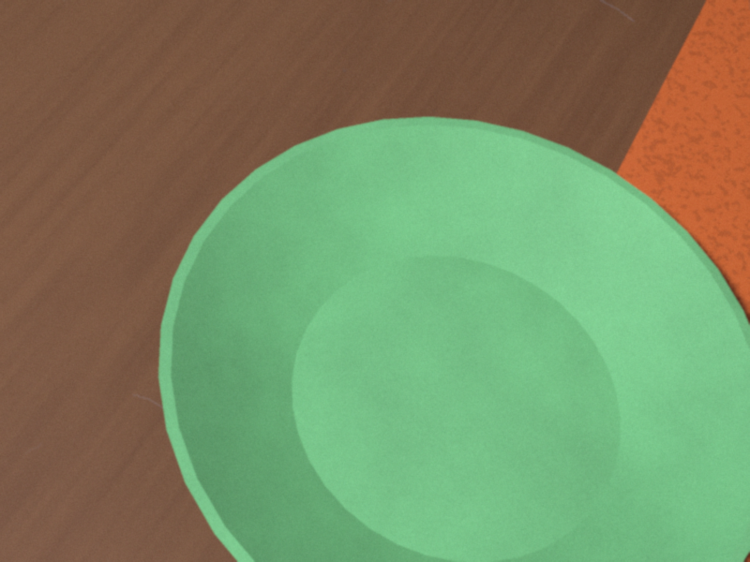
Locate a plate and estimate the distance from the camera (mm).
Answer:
[456, 360], 347 mm

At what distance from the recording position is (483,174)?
367 millimetres

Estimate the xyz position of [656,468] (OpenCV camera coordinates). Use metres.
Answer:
(0.077, 0.051, 0.335)

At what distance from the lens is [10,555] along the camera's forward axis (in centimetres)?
30.1

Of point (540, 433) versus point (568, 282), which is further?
point (568, 282)

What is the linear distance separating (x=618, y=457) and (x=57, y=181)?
0.586 feet

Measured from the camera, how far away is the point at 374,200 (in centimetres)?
35.9

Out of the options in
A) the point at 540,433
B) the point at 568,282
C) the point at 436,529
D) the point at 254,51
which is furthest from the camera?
the point at 254,51

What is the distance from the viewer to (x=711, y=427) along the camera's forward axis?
336mm

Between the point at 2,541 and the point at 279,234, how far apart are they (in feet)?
0.357

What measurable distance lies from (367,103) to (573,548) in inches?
6.19

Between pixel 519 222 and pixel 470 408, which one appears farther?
pixel 519 222

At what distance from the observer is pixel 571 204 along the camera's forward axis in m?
0.367

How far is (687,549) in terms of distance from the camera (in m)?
0.314

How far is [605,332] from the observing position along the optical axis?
0.359 metres

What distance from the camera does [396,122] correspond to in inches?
14.23

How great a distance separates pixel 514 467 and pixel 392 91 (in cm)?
13.5

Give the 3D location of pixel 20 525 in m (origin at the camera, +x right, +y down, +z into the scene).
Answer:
(-0.088, 0.061, 0.305)
